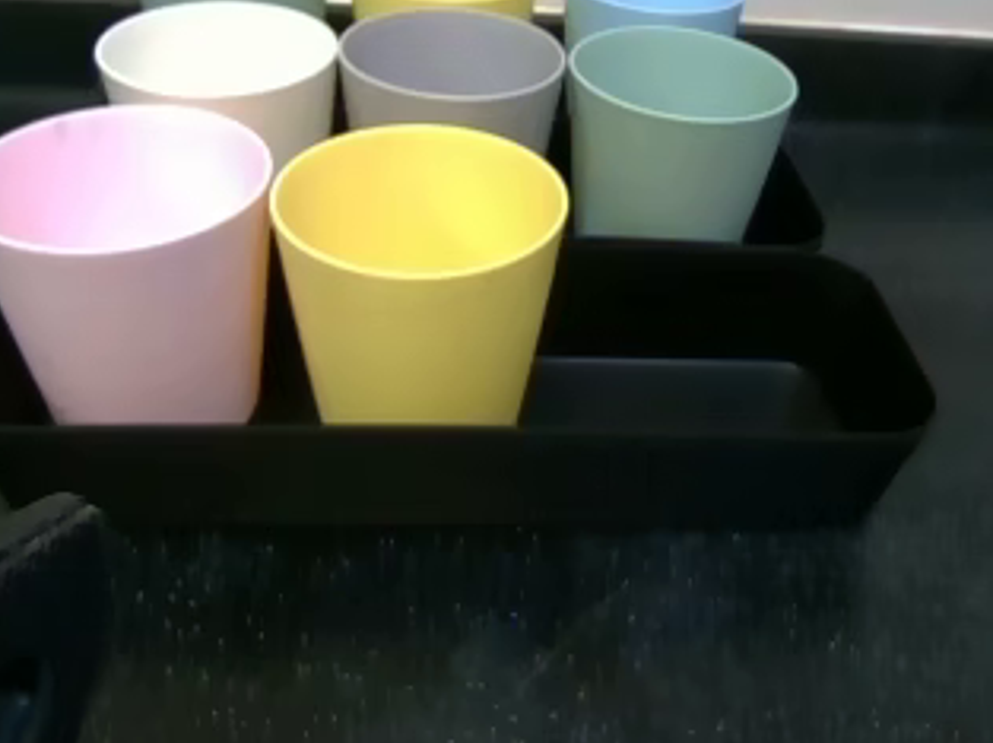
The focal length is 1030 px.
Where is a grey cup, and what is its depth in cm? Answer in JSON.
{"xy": [445, 68], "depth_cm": 36.5}
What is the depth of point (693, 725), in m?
0.24
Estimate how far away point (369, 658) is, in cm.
24.8
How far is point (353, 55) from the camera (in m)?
0.34
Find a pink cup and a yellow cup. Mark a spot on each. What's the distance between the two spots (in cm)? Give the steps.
Pink cup: pixel (112, 195), depth ~ 28.5 cm
Yellow cup: pixel (417, 207), depth ~ 29.5 cm
Gap across the image ~ 8.4 cm
Depth gap = 29.5 - 28.5 = 1.0 cm
Distance = sqrt(gap across the image**2 + depth gap**2) = sqrt(8.4**2 + 1.0**2) = 8.5 cm
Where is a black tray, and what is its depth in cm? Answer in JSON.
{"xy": [728, 398], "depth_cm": 33.5}
